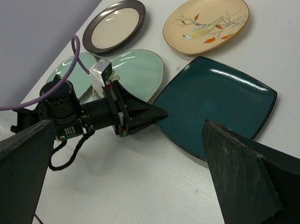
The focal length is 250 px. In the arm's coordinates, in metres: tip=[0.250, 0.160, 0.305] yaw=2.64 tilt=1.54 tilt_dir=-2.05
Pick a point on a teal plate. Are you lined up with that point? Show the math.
Teal plate: at (220, 101)
Going straight down, the gripper lands at: (226, 221)
Error right in the image ≈ 0.036 m, after correcting for the viewing angle (in raw pixels, the point is left of the landing spot)
Error up in the image ≈ 0.198 m
Image right, in the arm's axes = (cos(yaw), sin(yaw)) = (cos(2.64), sin(2.64)) = (-0.877, 0.481)
Image up, in the arm's axes = (-sin(yaw), cos(yaw)) = (-0.481, -0.877)
Move = error right * image right + error up * image up = 0.036 * (-0.877, 0.481) + 0.198 * (-0.481, -0.877) = (-0.127, -0.156) m
Target = tip + move = (0.250, 0.160) + (-0.127, -0.156) = (0.123, 0.004) m
Distance to move = sqrt((-0.127)^2 + (-0.156)^2) = 0.201 m
Lined up (within 0.02 m)? 0.201 >= 0.02, so no
